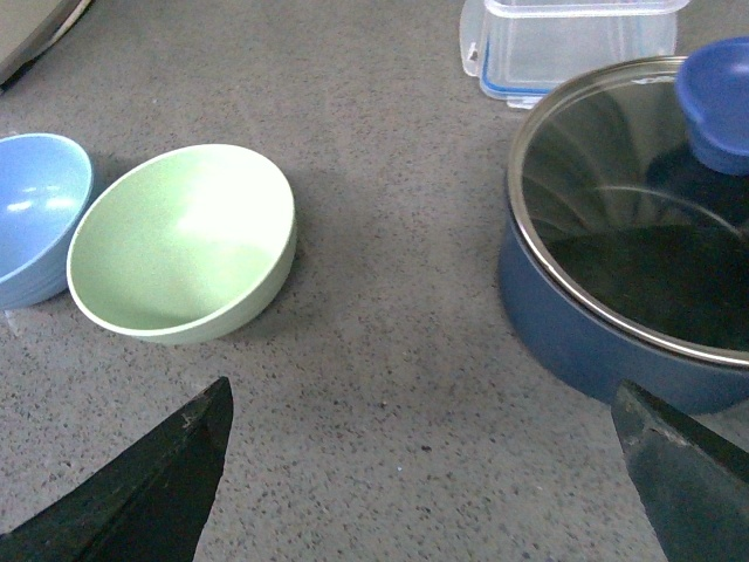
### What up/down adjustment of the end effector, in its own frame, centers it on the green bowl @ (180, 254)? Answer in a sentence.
The TCP, moving up or down in the gripper's frame to center on the green bowl @ (180, 254), needs to go 76 mm down.

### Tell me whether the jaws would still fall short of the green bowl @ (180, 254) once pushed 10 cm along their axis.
yes

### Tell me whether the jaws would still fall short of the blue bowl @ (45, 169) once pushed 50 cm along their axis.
no

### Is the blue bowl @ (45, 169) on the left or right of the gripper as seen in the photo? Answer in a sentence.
The blue bowl @ (45, 169) lies to the gripper's left.

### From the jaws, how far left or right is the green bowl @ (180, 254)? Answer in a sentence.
Measured sideways from the fingers, the position of the green bowl @ (180, 254) is 147 mm left.

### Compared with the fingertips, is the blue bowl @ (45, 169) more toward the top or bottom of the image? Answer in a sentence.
The blue bowl @ (45, 169) is nearer the top of the image than the fingertips.

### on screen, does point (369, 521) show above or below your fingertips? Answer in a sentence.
In the picture, point (369, 521) is below the fingertips.

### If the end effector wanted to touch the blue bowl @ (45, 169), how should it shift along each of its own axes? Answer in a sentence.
The fingertips will meet the blue bowl @ (45, 169) after a gripper-frame move of 257 mm left, 27 mm down and 267 mm forward.

